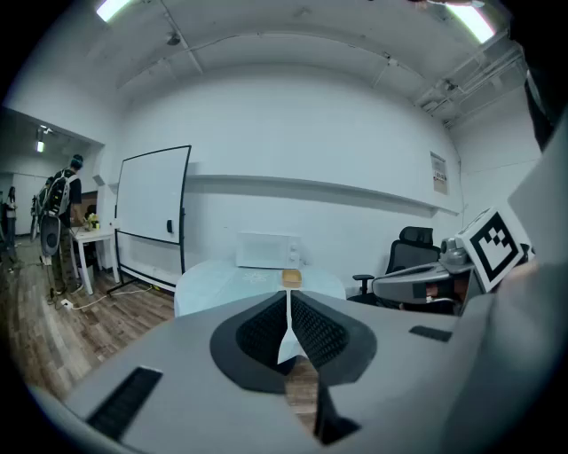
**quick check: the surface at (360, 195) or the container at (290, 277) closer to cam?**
The container at (290, 277)

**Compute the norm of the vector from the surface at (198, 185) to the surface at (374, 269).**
2.2 m

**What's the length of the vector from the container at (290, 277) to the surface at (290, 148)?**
1.1 m

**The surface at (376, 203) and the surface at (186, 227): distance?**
2.1 m

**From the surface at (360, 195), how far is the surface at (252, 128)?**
1.3 m

